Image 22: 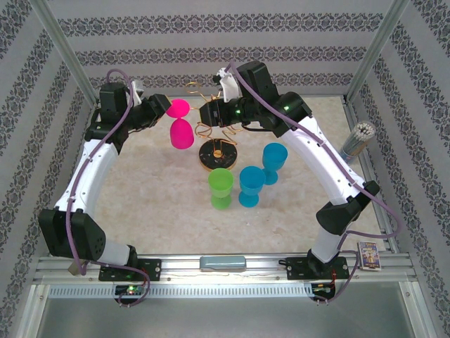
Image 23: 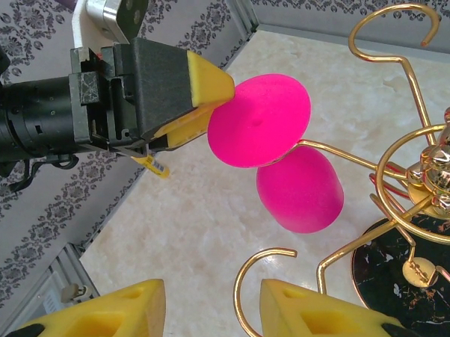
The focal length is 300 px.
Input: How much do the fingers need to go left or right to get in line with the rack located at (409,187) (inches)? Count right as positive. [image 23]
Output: 4.4
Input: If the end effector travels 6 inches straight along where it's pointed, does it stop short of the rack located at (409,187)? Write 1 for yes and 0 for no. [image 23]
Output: 0
